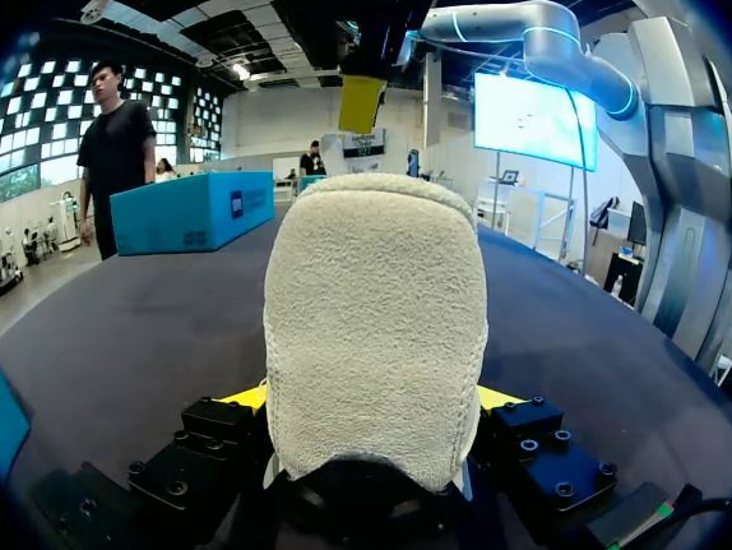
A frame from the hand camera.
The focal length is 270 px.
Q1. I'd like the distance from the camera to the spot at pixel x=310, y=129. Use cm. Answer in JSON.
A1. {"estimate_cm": 621.8}

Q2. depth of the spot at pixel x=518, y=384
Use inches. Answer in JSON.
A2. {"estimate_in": 5.9}

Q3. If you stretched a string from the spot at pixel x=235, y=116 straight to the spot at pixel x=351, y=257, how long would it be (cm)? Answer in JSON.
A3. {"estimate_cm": 815.4}

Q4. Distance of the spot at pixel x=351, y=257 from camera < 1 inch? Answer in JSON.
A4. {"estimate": false}

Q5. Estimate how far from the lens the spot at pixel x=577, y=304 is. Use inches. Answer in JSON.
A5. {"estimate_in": 10.3}

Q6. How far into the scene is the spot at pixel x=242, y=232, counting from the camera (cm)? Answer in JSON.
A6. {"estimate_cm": 54.2}

